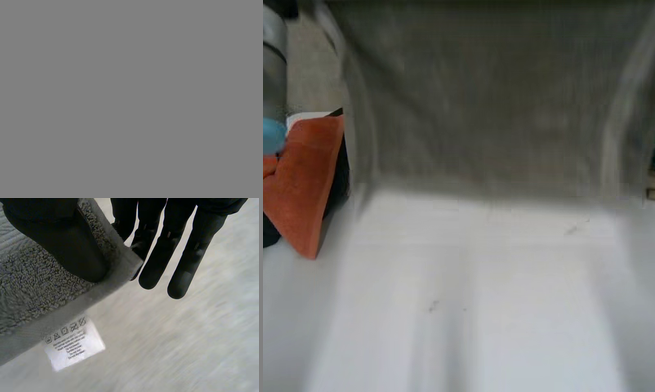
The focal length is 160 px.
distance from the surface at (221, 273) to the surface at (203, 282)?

Approximately 8.1 cm.

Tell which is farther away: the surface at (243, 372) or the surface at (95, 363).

The surface at (243, 372), by depth.

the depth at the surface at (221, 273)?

The depth is 58.5 cm.

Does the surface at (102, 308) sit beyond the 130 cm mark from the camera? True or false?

false

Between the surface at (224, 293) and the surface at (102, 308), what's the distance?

45.2 cm or so.

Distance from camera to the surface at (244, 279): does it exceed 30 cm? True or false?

true

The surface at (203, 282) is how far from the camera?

Somewhere near 57.6 cm.

